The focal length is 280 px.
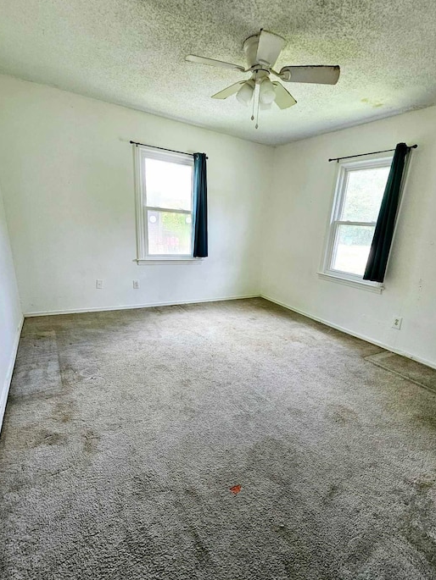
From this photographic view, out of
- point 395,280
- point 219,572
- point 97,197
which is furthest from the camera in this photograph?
point 97,197

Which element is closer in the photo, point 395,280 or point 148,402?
point 148,402

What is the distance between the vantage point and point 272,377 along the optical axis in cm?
243

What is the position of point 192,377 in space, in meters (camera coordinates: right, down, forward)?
(-0.21, 0.77, 2.39)

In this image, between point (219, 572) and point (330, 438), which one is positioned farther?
point (330, 438)

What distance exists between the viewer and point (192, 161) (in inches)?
165

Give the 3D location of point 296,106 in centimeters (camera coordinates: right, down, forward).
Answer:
(85, -191, 310)

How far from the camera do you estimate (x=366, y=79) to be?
2.46 metres

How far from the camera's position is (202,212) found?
13.8ft

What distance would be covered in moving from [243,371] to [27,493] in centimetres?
168

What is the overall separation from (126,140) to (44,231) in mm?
1506

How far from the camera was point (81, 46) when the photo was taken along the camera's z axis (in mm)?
2480

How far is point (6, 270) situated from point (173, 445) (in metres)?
2.41

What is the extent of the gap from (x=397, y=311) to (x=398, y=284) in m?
0.30

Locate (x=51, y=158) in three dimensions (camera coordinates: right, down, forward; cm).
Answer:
(-187, -146, 349)

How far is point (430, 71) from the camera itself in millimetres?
2235

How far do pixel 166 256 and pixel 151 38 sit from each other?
2.44 metres

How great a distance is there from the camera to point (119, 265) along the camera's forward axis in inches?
157

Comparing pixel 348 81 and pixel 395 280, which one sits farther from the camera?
pixel 395 280

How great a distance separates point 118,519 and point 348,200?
3.92 m

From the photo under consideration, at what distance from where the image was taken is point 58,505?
125cm

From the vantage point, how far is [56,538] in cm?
111

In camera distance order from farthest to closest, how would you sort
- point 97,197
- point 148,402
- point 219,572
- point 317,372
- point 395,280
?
point 97,197 > point 395,280 > point 317,372 > point 148,402 > point 219,572
